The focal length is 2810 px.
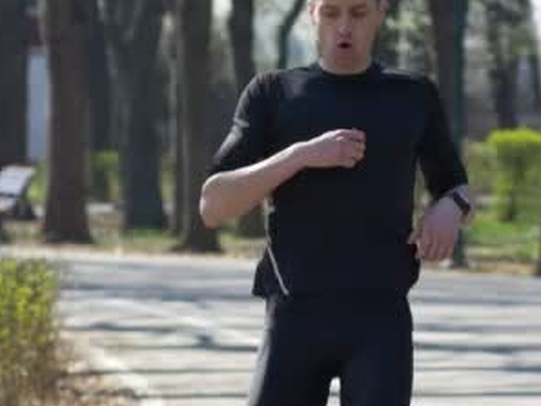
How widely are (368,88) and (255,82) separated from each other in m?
0.26

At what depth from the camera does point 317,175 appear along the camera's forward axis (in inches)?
252

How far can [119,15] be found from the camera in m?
55.2

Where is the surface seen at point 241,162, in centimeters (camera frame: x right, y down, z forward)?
(-7, -9, 652)

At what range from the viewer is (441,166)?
6.73 meters

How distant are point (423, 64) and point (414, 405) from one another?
1785 inches

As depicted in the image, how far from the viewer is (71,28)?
132ft

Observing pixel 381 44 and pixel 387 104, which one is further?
pixel 381 44

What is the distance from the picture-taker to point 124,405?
1618 centimetres

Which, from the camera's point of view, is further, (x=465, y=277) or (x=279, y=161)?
(x=465, y=277)

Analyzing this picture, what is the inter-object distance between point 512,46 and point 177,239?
25.3m

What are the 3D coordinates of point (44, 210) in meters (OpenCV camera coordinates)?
(-3.26, 0.11, 40.43)

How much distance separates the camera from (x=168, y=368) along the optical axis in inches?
744

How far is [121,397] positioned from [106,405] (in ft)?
1.76

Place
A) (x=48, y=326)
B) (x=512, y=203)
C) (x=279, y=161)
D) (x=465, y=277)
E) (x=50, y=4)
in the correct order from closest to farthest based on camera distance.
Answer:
(x=279, y=161)
(x=48, y=326)
(x=465, y=277)
(x=50, y=4)
(x=512, y=203)

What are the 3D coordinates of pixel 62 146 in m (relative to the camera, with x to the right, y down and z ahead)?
(-2.95, -0.80, 39.80)

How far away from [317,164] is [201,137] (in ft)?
105

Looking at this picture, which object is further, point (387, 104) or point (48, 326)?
point (48, 326)

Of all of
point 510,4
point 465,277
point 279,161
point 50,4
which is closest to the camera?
point 279,161

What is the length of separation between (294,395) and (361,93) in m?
0.72

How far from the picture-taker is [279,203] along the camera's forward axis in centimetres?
647

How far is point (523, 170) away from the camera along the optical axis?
155ft

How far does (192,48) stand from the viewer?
38164 millimetres
